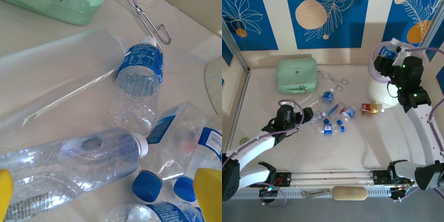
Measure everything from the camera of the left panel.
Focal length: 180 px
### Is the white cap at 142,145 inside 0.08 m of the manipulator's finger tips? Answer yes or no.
No

